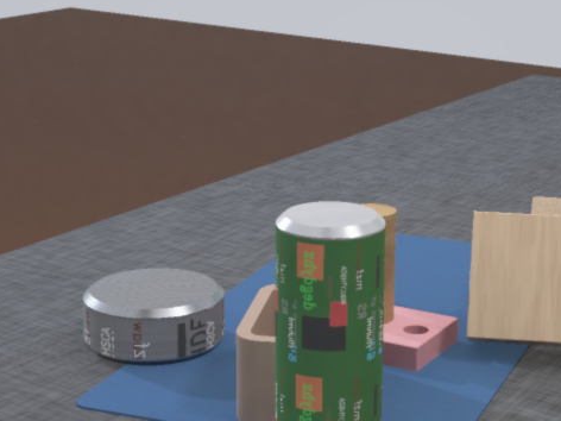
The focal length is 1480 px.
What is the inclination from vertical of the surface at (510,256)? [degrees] Approx. 24 degrees
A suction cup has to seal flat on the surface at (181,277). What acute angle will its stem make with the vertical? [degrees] Approx. 0 degrees
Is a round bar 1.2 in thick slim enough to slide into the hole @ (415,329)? No
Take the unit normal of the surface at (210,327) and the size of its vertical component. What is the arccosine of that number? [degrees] Approx. 90 degrees
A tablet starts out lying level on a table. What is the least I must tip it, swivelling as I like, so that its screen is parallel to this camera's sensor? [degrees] Approx. 74 degrees
